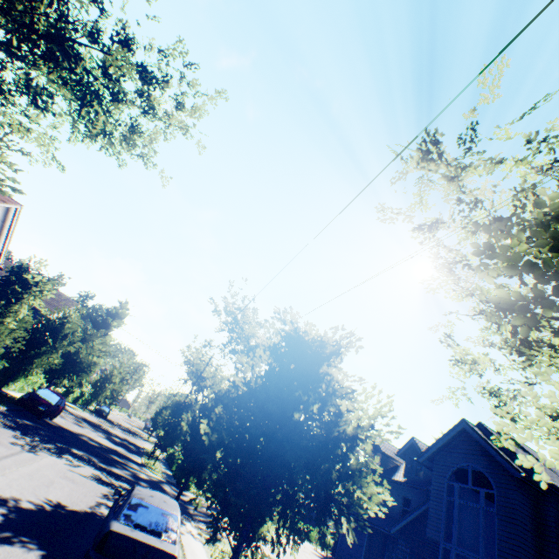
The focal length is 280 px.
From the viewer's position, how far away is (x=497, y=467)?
12.5 metres

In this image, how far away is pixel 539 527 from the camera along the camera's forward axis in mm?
11109

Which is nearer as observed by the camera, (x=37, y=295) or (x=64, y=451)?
(x=37, y=295)

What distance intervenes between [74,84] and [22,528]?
47.7 feet

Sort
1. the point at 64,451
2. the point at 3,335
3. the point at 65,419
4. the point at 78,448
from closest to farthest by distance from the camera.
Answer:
1. the point at 3,335
2. the point at 64,451
3. the point at 78,448
4. the point at 65,419

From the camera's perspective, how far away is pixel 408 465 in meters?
23.8

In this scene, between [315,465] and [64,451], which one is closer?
[315,465]

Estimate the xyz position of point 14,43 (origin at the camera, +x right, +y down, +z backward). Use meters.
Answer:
(-8.12, -7.24, -8.56)

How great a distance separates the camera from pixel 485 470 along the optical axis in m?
12.8

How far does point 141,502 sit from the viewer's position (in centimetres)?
690

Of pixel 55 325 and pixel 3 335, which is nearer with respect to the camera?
pixel 3 335

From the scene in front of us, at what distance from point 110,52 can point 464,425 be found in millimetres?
25261

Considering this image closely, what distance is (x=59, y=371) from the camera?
23375 mm

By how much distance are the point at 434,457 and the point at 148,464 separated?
76.0 feet

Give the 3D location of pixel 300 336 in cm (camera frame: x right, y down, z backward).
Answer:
(53, 147, -720)

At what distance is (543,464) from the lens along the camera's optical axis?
15.4 meters

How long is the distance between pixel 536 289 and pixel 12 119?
56.2 feet

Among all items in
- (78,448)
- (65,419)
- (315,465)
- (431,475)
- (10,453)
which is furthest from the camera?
(65,419)

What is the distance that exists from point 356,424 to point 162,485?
2073cm

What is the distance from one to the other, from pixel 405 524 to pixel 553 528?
9.59 metres

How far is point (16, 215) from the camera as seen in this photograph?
88.0ft

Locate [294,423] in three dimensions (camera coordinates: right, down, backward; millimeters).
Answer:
(332, 3123, -6074)

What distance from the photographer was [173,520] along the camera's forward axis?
692cm
